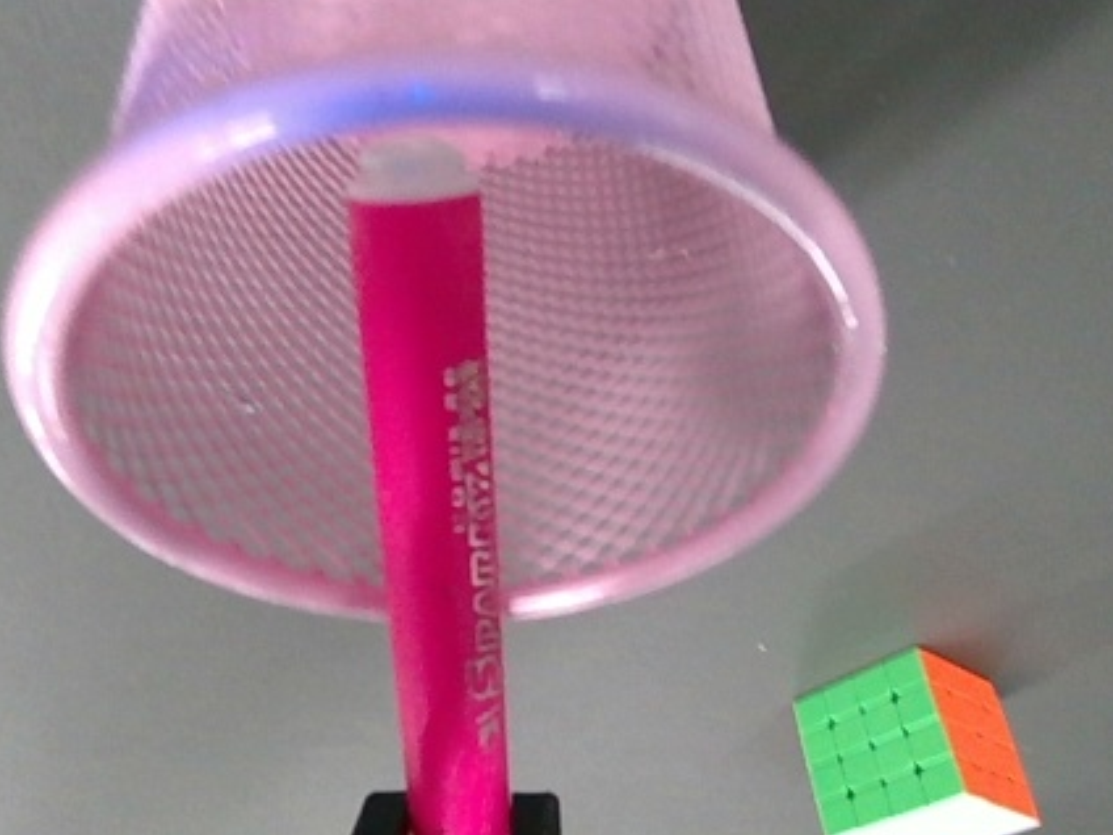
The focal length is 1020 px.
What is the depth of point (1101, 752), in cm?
49.9
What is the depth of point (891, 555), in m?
0.331
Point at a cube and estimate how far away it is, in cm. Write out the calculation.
Location: (914, 762)
Opposite edges: (815, 788), (1007, 727)
Apparent span = √((1007 − 815)² + (788 − 727)²) = 201 px
Physical span ≈ 8.0 cm
Distance = focal length × physical span / apparent span = 1020 × 8.0 / 201 = 40.6 cm
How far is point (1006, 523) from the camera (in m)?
0.320
